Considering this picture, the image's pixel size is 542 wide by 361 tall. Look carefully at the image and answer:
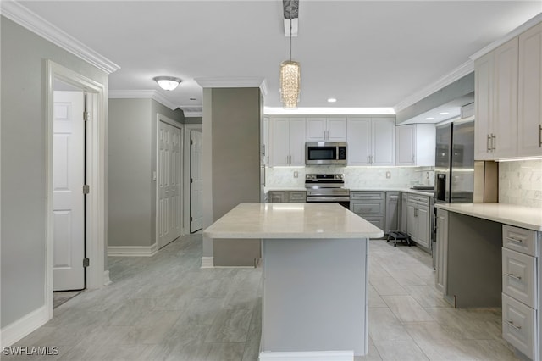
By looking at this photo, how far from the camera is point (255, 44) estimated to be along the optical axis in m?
2.87

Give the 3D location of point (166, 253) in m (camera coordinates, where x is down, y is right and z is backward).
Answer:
(1.07, -1.53, -4.63)

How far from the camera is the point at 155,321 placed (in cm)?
252

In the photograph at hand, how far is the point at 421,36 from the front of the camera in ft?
8.82

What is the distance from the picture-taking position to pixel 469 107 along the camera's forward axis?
3.77 metres

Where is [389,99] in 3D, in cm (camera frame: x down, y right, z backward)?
(-128, 187, -503)

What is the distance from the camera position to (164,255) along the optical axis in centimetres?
454

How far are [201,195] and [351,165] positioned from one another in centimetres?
300

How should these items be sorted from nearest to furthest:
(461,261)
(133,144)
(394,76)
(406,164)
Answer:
1. (461,261)
2. (394,76)
3. (133,144)
4. (406,164)

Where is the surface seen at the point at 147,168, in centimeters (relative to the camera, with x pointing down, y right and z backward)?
(-18, -176, -452)

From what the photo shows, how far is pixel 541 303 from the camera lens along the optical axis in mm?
1863

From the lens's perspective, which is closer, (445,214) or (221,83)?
(445,214)

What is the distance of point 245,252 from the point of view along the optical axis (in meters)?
3.96

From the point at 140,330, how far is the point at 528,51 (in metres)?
3.55

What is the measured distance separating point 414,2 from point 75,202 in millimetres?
3416

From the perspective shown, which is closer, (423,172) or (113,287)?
(113,287)

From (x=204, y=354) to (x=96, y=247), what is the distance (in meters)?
1.84

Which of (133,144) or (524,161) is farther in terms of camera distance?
(133,144)

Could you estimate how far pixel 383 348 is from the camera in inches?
83.7

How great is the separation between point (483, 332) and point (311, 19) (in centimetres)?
266

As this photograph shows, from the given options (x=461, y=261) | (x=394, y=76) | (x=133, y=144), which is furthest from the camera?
(x=133, y=144)

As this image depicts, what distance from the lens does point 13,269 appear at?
2.18 meters

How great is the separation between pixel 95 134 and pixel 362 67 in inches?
114
